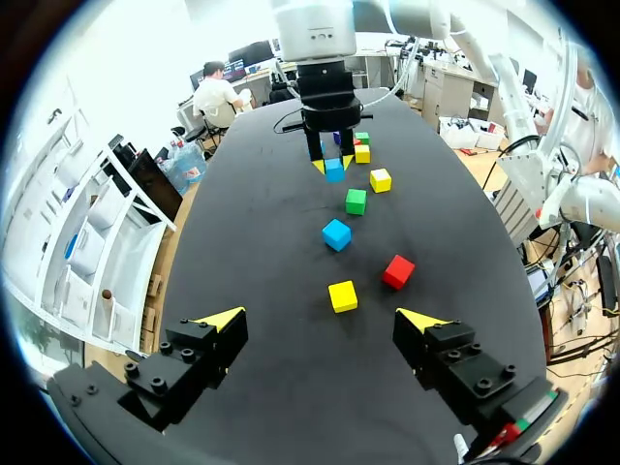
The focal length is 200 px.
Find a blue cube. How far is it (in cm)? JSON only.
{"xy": [336, 232], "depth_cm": 29.4}
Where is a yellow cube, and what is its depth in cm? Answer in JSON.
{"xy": [343, 295], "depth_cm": 24.3}
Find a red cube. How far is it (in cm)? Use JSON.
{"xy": [401, 268], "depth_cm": 24.8}
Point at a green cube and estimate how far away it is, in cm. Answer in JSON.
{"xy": [356, 198], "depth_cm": 32.5}
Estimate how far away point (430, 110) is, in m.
1.66
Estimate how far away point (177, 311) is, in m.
0.29
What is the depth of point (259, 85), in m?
2.22
